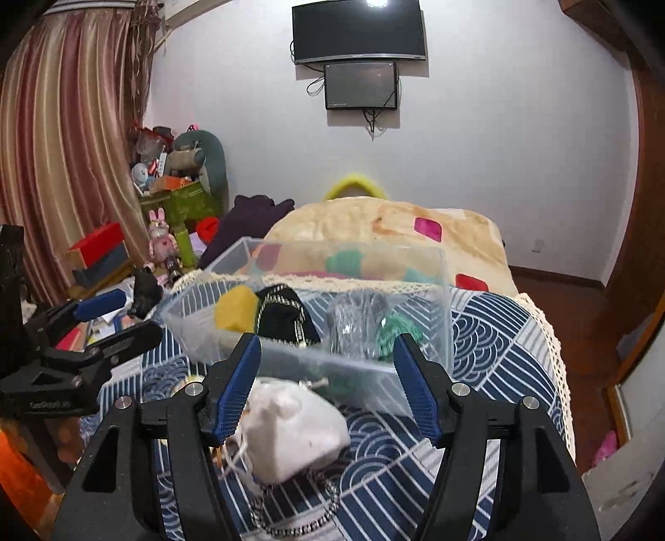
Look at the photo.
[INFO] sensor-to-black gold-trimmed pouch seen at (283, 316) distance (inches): 10
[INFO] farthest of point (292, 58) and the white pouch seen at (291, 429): point (292, 58)
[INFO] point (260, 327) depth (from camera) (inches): 9
